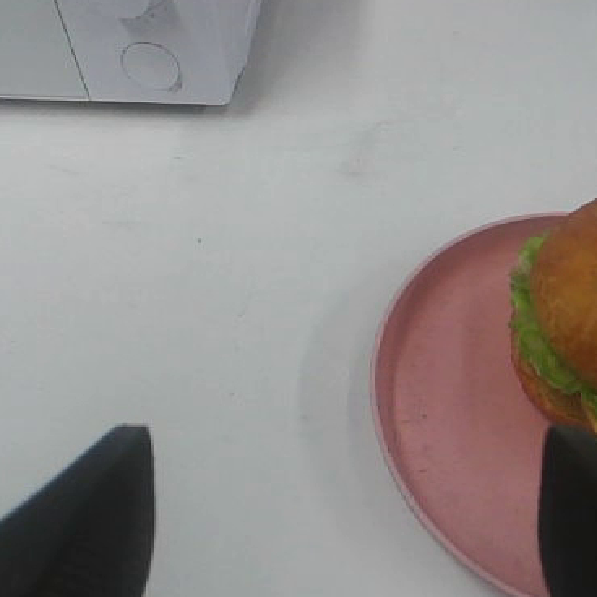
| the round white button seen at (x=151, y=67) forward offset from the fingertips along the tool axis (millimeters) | 414 |
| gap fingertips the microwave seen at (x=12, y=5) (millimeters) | 446 |
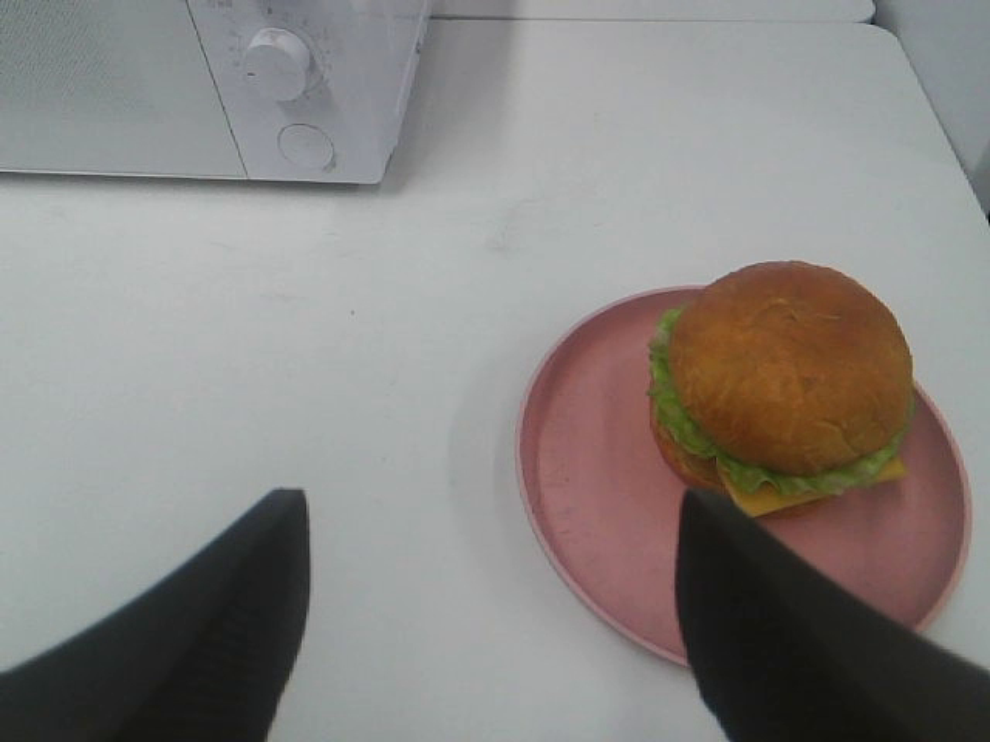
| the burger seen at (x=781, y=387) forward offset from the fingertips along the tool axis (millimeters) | 173 |
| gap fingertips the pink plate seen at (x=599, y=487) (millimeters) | 263 |
